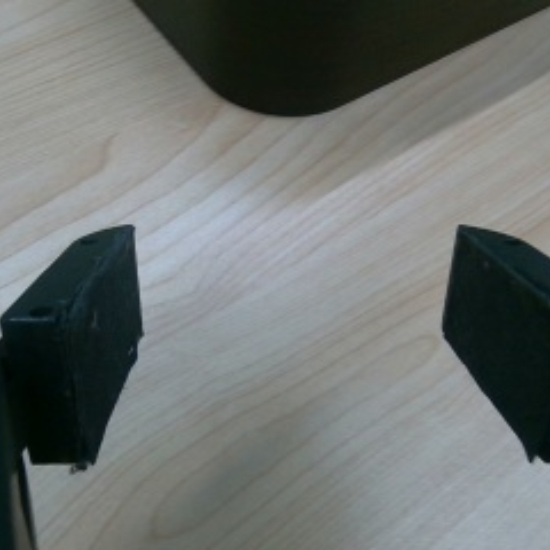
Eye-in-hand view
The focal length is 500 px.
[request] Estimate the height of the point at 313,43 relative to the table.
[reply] 1.4 inches
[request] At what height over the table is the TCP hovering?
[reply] 2.1 inches
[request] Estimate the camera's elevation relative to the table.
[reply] 6.0 inches
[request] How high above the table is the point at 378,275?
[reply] 0.0 inches
